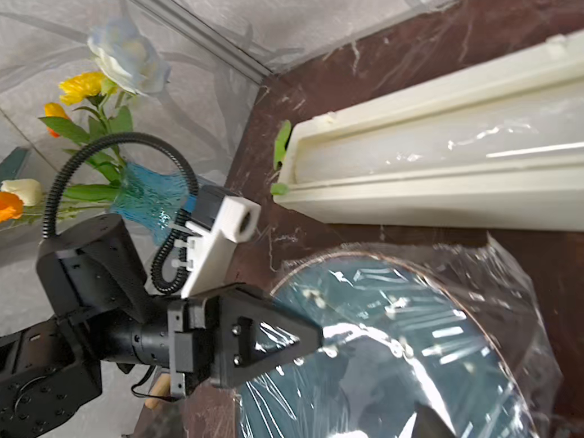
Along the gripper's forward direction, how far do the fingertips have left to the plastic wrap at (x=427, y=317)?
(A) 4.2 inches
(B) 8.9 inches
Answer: A
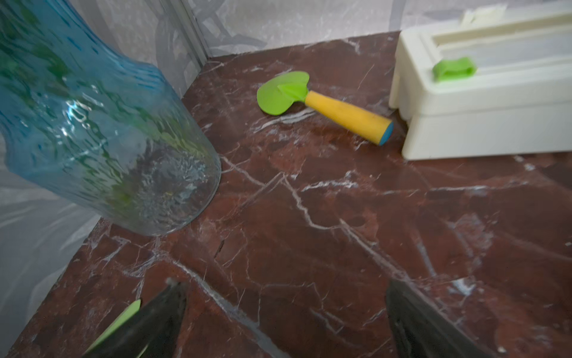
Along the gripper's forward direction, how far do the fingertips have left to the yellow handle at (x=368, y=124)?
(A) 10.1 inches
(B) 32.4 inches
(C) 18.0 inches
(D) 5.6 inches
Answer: D
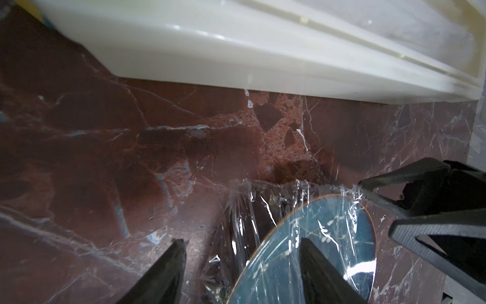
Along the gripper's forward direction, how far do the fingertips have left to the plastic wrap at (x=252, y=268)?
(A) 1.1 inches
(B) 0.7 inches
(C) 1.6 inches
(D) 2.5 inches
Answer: B
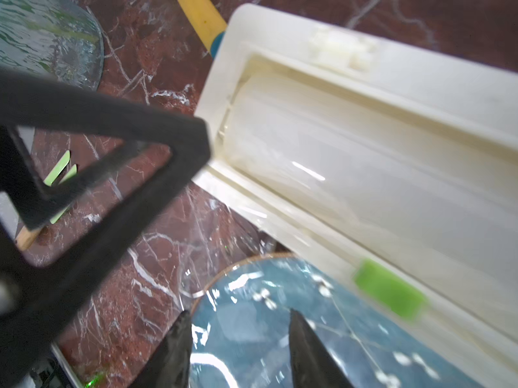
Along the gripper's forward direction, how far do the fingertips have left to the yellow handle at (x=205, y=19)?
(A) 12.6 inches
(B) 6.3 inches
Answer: B
